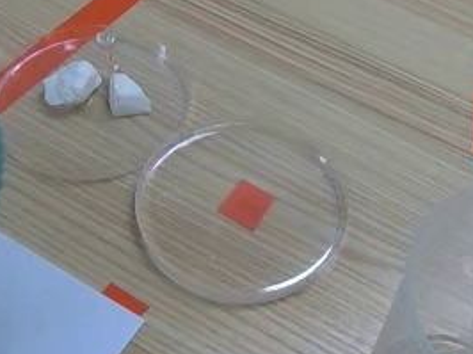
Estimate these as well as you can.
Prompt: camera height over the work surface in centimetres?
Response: 26.6

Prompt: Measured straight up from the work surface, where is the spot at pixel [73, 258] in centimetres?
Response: 0.0

